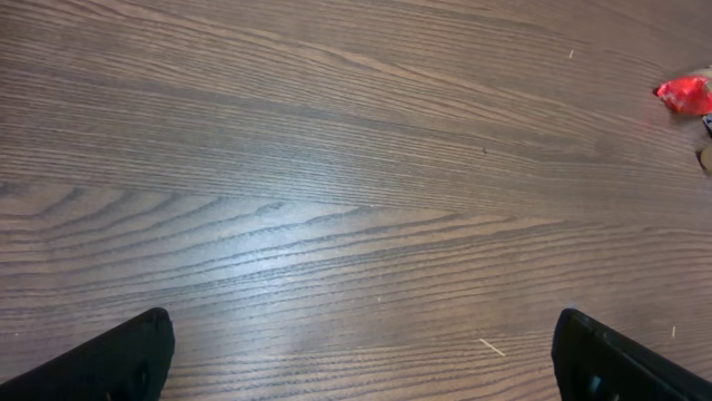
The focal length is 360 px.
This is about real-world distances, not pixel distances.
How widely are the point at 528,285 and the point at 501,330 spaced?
62 millimetres

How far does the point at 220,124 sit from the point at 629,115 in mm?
572

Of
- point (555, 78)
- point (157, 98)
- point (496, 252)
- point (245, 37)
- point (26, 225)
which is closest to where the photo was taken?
point (26, 225)

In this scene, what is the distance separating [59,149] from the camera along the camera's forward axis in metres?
0.249

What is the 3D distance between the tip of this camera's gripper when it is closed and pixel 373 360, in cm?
22.5

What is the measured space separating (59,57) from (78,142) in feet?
0.221

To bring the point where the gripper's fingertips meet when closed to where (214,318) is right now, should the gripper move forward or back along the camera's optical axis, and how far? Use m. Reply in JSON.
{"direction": "forward", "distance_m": 0.165}

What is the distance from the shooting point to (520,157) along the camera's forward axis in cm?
42.3

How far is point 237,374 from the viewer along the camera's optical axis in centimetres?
25.8

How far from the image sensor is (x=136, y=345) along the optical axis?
81 mm

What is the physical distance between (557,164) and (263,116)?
35.7 centimetres

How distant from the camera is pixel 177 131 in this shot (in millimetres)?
282

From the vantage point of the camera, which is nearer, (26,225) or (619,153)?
(26,225)

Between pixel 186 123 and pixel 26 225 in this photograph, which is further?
pixel 186 123

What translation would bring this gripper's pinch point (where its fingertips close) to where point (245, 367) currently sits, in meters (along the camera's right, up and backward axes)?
(-0.081, -0.086, -0.166)

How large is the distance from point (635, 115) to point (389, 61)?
416 mm

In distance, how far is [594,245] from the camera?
435 millimetres

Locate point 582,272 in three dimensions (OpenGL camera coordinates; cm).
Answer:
(26.0, -8.2, -41.6)

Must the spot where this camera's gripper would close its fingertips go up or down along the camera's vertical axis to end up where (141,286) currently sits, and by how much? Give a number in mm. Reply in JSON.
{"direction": "down", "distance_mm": 25}

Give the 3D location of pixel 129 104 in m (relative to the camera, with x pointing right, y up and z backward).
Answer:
(-0.175, 0.075, -0.274)

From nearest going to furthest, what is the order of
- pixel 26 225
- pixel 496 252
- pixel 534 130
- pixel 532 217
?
pixel 26 225
pixel 496 252
pixel 532 217
pixel 534 130

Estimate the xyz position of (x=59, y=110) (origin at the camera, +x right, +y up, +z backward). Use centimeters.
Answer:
(-21.3, 6.5, -25.5)

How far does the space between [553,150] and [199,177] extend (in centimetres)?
40.6

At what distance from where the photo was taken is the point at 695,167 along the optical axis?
56.7cm

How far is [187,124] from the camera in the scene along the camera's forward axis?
287 millimetres

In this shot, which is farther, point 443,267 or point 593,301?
point 593,301

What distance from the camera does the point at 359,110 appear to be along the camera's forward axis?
13.90 inches
